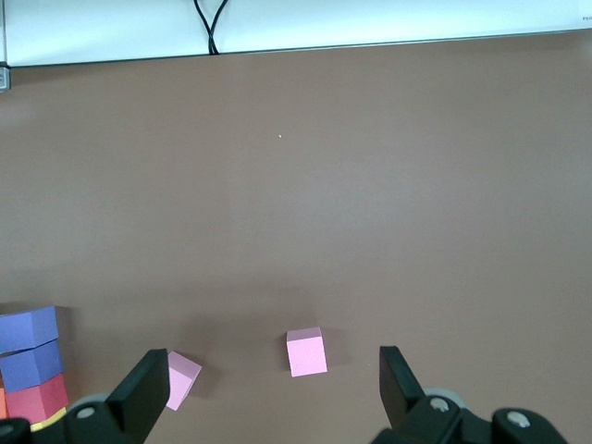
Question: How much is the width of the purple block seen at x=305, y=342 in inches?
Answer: 2 inches

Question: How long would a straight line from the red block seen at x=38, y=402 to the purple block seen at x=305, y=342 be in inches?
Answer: 18 inches

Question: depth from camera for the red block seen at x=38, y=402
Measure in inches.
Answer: 24 inches

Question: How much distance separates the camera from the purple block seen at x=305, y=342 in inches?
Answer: 24 inches

